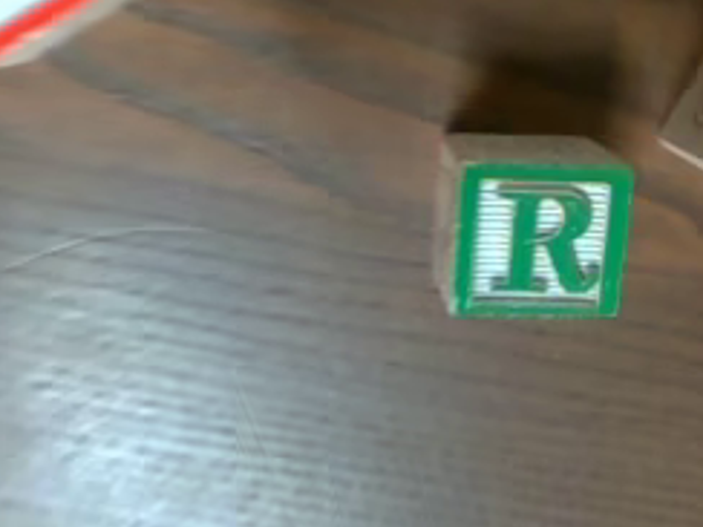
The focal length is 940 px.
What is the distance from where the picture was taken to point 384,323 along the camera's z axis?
7.86 inches

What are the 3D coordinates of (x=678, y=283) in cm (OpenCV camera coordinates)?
(6.8, 0.4, 19.9)

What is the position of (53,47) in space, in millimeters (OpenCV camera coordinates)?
(-59, -43, 182)

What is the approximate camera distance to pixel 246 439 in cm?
20.7

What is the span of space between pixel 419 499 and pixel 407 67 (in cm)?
9.6

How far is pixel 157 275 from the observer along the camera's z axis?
195 mm

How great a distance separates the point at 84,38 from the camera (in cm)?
18.1

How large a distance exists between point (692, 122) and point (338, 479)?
0.347 ft

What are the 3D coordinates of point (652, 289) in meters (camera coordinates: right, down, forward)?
(0.063, 0.005, 0.199)

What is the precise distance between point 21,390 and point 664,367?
0.457 feet

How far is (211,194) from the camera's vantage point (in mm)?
191

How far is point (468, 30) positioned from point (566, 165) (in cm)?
3.9

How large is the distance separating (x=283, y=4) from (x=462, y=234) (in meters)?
0.059

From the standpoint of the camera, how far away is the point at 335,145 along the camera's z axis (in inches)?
7.43

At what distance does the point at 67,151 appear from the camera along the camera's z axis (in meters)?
0.187

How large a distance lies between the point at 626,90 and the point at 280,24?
7.0 centimetres

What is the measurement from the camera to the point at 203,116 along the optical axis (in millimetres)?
186

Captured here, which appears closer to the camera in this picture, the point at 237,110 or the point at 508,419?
the point at 237,110

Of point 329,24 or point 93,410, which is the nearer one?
point 329,24

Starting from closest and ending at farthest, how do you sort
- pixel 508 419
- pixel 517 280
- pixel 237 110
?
1. pixel 517 280
2. pixel 237 110
3. pixel 508 419

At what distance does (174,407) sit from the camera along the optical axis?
0.204 meters

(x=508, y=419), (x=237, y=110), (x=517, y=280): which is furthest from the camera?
(x=508, y=419)

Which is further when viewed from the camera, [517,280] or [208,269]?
[208,269]
